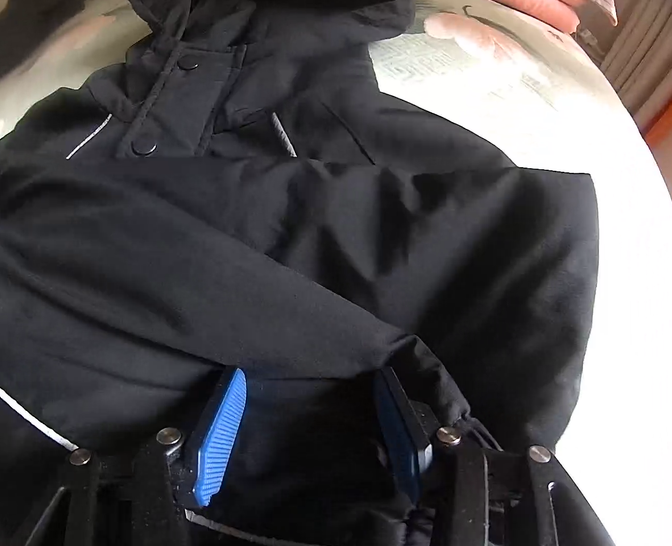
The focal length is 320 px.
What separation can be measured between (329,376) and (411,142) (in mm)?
123

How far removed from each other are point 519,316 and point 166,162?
16.8 cm

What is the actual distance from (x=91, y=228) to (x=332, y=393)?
4.80 inches

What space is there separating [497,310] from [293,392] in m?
0.087

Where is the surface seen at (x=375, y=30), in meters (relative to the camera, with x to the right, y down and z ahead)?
(0.038, -0.208, 0.214)

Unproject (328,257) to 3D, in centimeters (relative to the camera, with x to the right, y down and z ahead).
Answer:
(-0.3, -0.6, 12.8)

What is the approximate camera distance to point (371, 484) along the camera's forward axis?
0.094 metres

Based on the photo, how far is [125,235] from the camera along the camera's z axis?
0.352 feet

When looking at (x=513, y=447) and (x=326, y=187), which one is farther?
(x=326, y=187)

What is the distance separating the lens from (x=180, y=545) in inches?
1.41

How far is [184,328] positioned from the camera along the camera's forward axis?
105 mm

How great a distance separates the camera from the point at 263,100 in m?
0.162

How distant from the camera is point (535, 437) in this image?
9.2cm

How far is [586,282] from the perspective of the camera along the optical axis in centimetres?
10.8

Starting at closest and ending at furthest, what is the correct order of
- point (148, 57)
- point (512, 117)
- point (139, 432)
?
1. point (139, 432)
2. point (148, 57)
3. point (512, 117)

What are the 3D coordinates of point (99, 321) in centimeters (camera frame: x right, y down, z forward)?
(-9.4, 1.8, 10.1)

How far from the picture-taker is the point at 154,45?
172mm

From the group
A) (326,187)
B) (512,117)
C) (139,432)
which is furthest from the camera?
(512,117)

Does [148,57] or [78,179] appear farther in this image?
[148,57]

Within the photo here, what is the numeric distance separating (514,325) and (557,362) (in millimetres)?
24

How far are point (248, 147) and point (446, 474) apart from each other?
161 millimetres

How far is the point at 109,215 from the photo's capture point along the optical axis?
0.108m

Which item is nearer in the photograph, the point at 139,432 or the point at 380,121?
the point at 139,432
